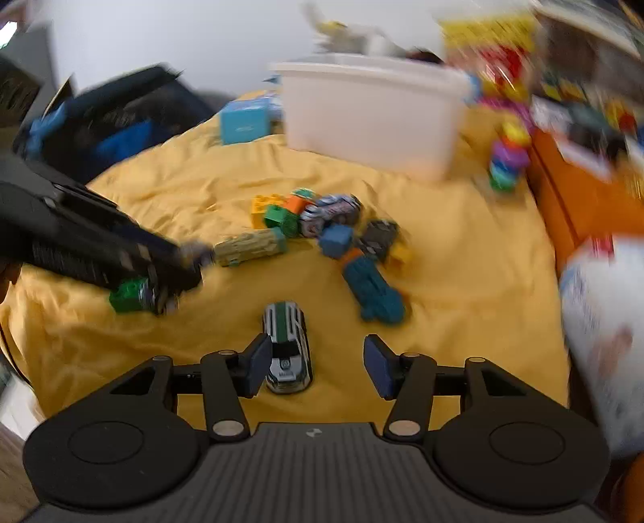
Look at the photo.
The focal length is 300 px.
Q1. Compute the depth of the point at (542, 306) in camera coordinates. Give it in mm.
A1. 200 mm from the camera.

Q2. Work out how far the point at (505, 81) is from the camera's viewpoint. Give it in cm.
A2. 42.1 cm from the camera.

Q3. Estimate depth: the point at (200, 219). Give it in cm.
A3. Roughly 30.3 cm from the viewpoint.

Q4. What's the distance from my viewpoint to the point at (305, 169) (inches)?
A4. Roughly 14.7 in.

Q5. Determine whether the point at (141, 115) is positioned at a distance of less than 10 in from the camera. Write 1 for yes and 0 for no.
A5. 0

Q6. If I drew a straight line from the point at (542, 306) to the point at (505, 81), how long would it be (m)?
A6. Approximately 0.497 m.

